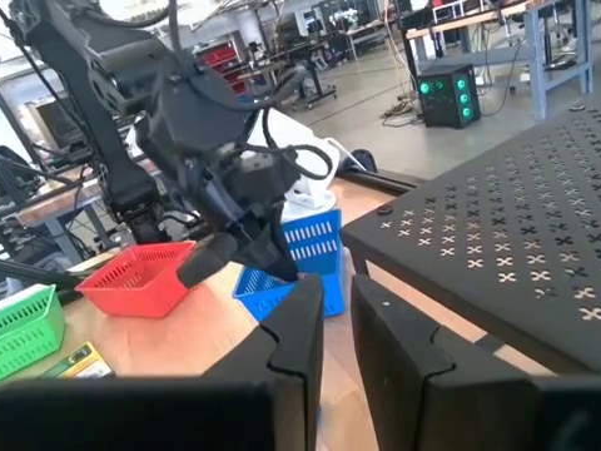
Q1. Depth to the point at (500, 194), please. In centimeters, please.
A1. 21.4 centimeters

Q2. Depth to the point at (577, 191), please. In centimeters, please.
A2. 19.5 centimeters

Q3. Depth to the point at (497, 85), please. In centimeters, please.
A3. 365.2 centimeters

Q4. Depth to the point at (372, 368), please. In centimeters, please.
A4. 8.6 centimeters

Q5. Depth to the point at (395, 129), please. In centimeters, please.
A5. 396.3 centimeters

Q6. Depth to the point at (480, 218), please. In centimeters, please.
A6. 19.9 centimeters

